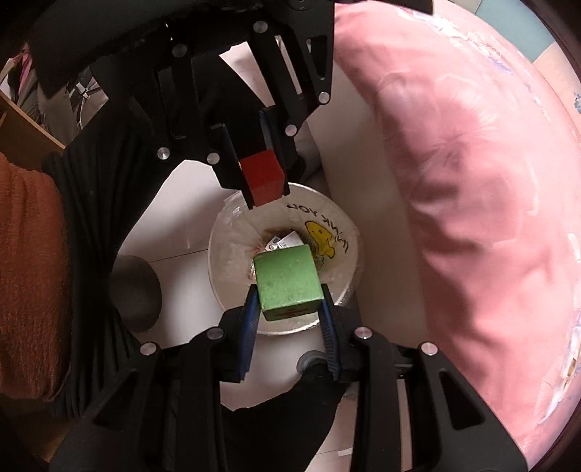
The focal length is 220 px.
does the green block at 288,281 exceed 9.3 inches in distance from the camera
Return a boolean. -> False
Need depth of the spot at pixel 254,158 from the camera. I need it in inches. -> 4.7 inches.
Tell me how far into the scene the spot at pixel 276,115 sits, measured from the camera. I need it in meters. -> 0.110 meters.
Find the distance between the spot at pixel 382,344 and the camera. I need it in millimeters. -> 69 millimeters.
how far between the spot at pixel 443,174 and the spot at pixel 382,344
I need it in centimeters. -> 11.9 centimeters.
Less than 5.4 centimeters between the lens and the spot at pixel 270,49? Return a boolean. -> False
